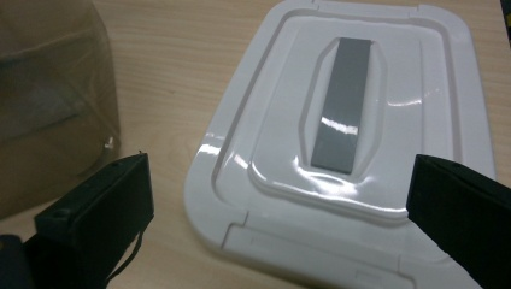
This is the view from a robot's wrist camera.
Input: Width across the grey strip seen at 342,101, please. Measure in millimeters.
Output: 26mm or so.
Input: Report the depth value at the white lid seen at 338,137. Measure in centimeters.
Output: Somewhere near 17.1cm.
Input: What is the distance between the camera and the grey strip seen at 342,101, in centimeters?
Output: Roughly 18.7cm.
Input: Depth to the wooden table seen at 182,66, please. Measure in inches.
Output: Roughly 9.2in.
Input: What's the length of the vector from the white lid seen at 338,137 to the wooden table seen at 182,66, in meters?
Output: Somewhere around 0.150m.
